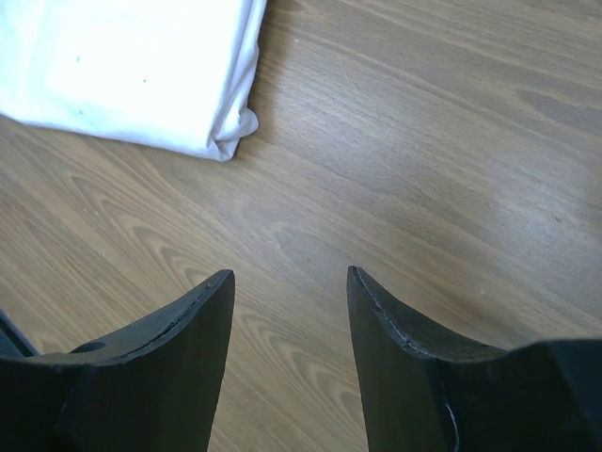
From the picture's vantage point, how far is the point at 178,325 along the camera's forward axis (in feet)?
0.290

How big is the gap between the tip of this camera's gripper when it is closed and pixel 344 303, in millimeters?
103

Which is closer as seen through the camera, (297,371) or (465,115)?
(465,115)

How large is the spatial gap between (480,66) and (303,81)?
107 millimetres

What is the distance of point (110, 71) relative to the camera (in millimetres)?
273

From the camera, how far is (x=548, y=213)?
0.638 feet

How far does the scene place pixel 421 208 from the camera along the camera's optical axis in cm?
22.1

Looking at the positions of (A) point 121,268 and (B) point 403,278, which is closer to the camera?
(B) point 403,278

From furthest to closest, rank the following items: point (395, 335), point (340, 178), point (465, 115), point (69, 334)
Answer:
point (69, 334) → point (340, 178) → point (465, 115) → point (395, 335)

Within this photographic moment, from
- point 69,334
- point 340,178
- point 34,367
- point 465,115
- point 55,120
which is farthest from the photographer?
point 69,334

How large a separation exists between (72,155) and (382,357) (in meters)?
0.362

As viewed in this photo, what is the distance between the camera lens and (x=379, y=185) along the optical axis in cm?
23.0

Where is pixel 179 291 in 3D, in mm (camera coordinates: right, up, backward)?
(-99, -50, -298)

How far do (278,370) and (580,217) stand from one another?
207mm

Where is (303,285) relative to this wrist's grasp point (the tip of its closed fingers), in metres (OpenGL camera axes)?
(0.006, -0.020, -0.105)

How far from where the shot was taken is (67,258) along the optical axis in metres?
0.353

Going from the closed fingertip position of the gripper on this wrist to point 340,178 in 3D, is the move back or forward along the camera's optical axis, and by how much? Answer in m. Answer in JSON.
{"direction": "forward", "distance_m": 0.091}

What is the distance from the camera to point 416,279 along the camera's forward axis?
0.224 m

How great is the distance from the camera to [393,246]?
228 millimetres

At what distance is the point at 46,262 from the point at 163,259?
0.507 ft

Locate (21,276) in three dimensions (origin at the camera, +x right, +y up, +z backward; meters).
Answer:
(-0.295, -0.050, -0.385)

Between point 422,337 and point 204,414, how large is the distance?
64 millimetres

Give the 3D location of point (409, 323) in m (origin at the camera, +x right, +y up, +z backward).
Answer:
(0.025, -0.022, -0.088)

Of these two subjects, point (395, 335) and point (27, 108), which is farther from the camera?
point (27, 108)

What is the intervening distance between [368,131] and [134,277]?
22.9cm

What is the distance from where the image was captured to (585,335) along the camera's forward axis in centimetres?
19.0

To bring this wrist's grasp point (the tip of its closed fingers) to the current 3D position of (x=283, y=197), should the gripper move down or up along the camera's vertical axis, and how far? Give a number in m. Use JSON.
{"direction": "up", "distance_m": 0.041}
